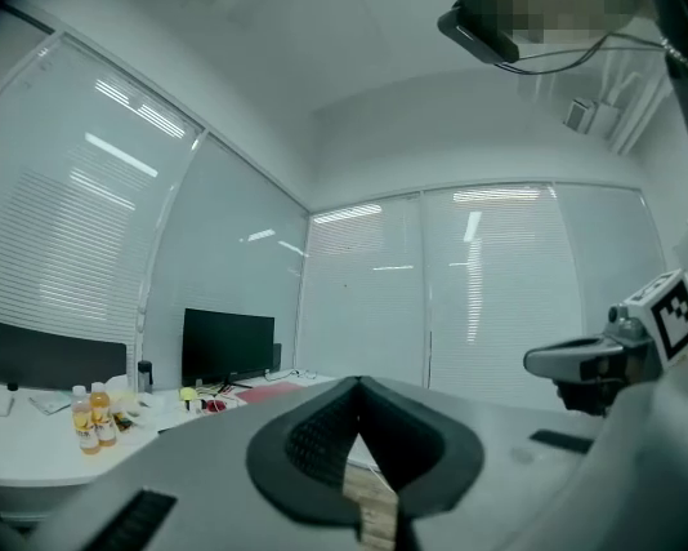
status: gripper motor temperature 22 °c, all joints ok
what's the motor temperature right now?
the gripper motor is at 22 °c.
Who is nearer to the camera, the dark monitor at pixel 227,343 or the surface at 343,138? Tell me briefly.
Looks like the dark monitor at pixel 227,343.
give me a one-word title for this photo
office
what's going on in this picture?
a robot gripper is in the foreground of a white office-like room with glass partitions, blinds, and desks holding screens and drink bottles.
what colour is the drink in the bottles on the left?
the drink in the bottles is orange.
